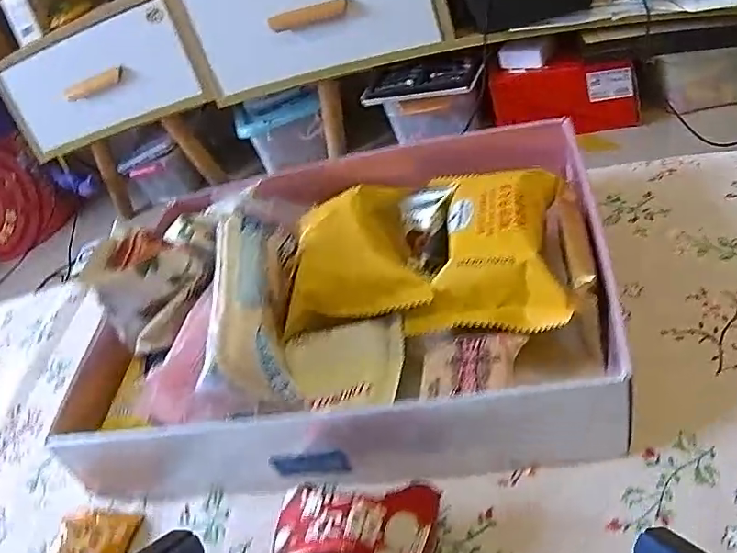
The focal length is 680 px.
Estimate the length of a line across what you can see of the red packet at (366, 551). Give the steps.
Physical size ≈ 5.8 cm
Opposite edges: (272, 550), (434, 552)
Size in the image = √((434 − 272)² + (552 − 550)²) = 162 px
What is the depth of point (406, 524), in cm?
23.5
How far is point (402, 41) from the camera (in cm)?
92.7
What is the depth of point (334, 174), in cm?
38.5
